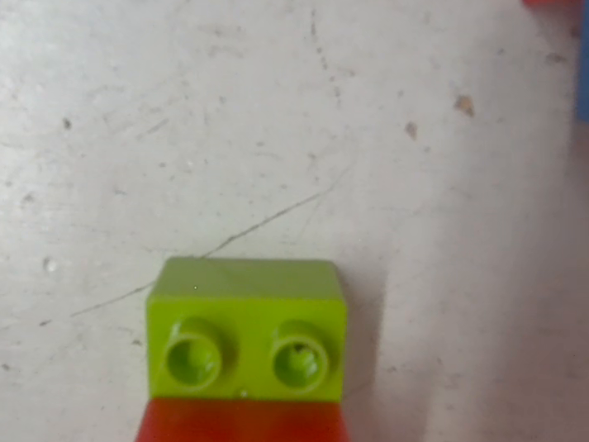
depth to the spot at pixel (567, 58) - 10.1 cm
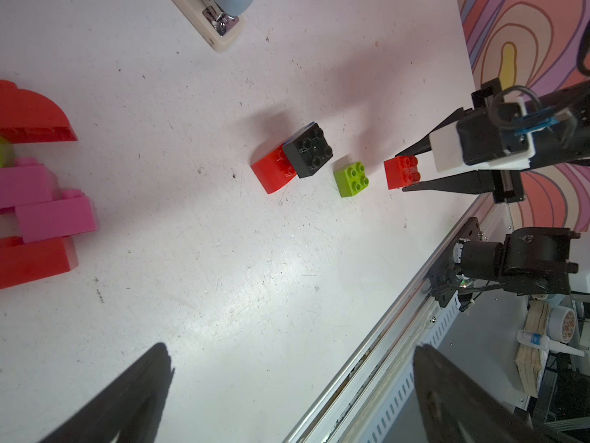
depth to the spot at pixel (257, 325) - 23.9 cm
